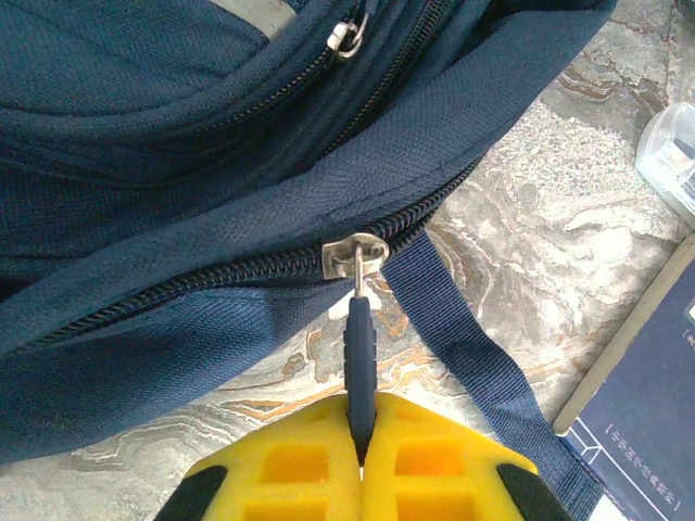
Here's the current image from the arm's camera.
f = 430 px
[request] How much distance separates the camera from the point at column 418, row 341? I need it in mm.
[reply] 173 millimeters
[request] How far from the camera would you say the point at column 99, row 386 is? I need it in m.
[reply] 0.126 meters
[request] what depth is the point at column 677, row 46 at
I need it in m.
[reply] 0.242 meters
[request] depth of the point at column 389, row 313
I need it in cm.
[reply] 17.1 centimeters
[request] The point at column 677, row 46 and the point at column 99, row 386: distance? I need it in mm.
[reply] 329 millimeters
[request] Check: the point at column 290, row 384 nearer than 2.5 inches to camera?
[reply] no
